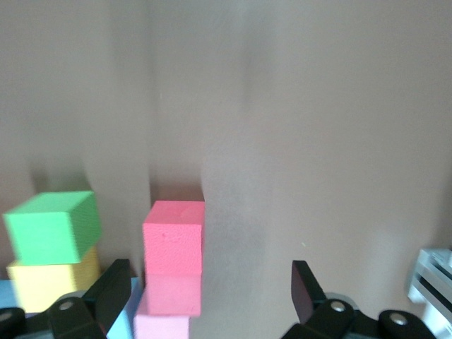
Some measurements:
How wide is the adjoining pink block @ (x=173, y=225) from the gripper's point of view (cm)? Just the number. 5.8
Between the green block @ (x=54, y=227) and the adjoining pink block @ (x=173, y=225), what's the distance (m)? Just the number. 0.121
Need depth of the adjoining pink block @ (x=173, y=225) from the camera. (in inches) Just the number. 10.5
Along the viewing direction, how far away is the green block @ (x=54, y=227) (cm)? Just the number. 27.1
